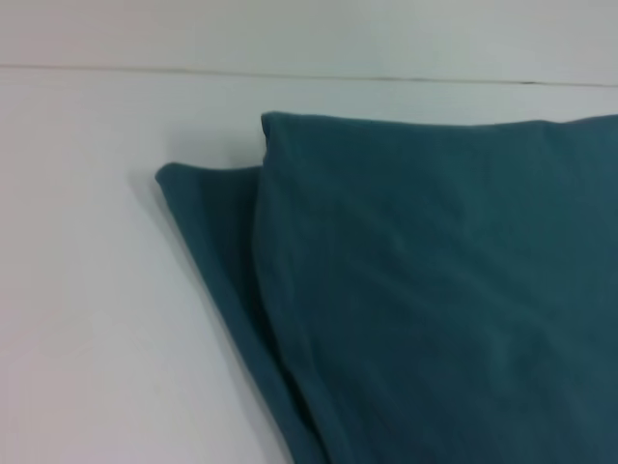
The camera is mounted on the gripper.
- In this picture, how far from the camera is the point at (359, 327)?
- The camera is 233 mm from the point at (359, 327).
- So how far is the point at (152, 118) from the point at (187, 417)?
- approx 157 mm
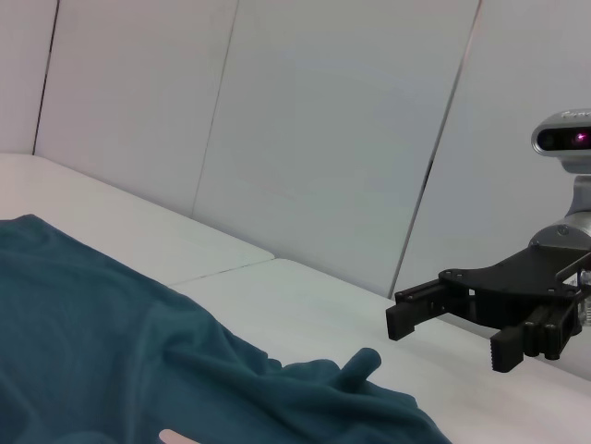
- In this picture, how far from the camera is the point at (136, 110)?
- The camera is 1026 mm from the point at (136, 110).
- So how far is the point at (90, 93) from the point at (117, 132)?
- approx 94 mm
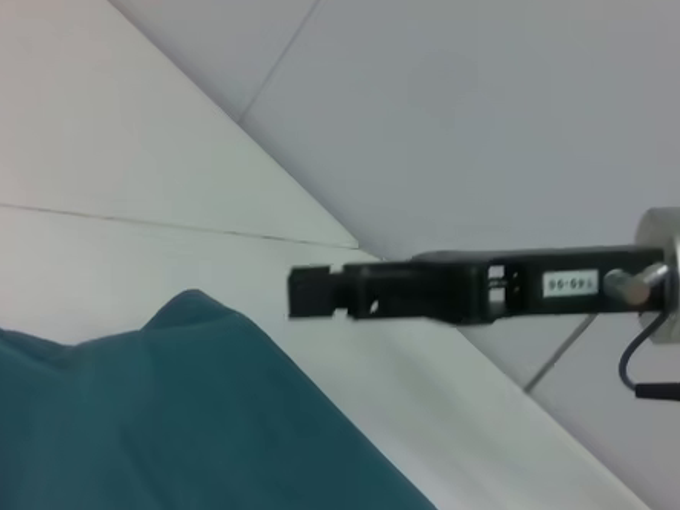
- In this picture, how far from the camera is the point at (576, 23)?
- The camera is 782 mm from the point at (576, 23).
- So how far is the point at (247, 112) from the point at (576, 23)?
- approx 323 mm
